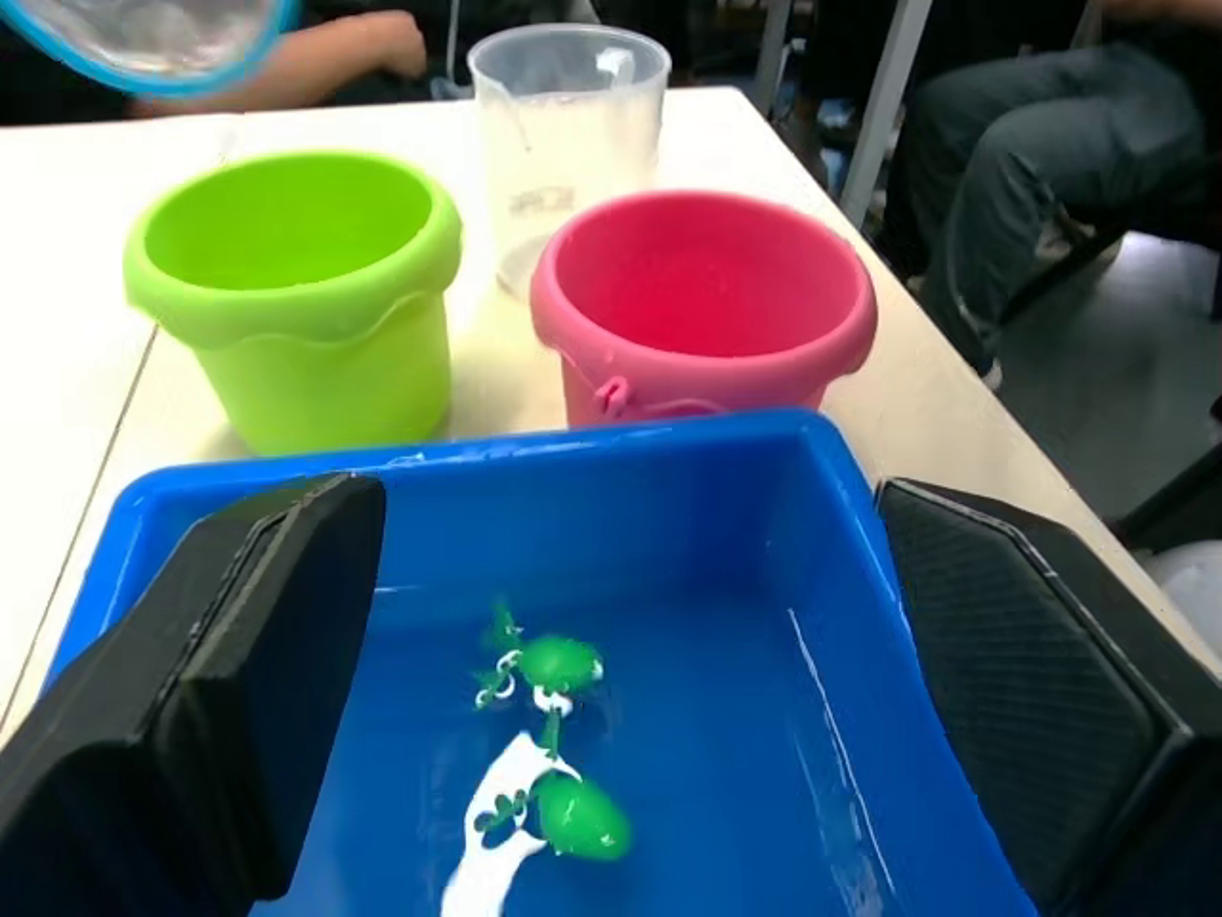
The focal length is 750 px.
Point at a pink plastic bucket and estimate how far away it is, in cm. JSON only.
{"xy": [705, 304], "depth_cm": 29.6}
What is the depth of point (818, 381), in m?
0.207
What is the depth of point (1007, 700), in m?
0.071
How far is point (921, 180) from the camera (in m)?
1.124
